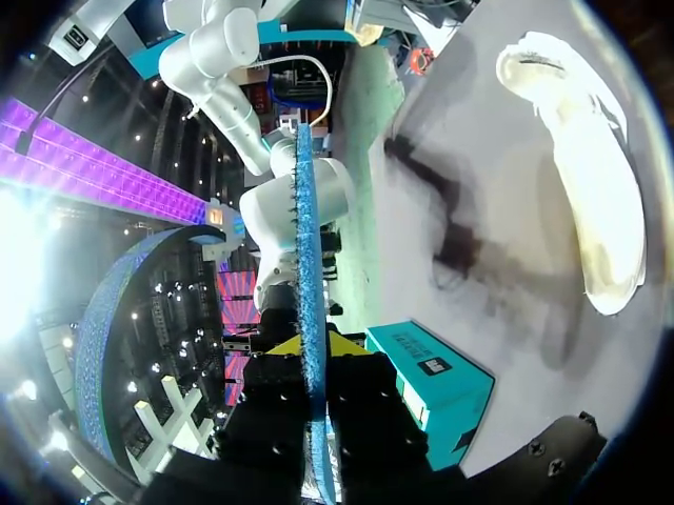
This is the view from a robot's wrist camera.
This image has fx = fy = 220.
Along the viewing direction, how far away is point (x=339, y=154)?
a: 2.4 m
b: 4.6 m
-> b
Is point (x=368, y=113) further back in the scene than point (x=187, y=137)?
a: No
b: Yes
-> a
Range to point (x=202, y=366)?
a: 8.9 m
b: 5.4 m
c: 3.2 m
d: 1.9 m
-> b
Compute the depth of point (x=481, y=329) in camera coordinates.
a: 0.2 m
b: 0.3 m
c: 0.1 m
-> b
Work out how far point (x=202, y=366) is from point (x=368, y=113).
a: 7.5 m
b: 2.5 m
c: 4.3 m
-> a
